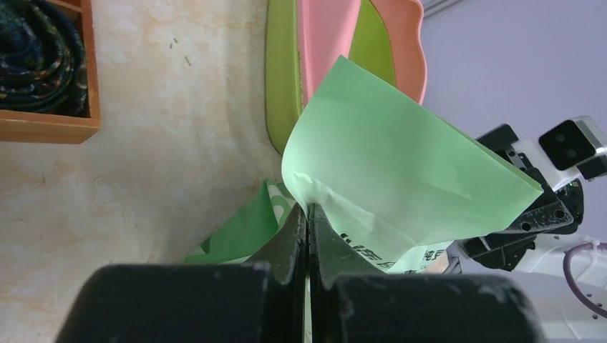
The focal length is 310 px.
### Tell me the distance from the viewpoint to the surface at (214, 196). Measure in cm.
Approximately 33.5 centimetres.

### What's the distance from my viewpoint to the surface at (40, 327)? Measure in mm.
I'd estimate 211 millimetres.

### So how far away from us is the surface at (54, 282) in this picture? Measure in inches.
Its depth is about 8.7 inches.

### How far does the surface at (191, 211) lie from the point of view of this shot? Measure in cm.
Roughly 31.2 centimetres.

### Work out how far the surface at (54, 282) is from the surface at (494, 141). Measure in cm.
Estimated: 40.5 centimetres.

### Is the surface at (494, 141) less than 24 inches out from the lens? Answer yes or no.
yes

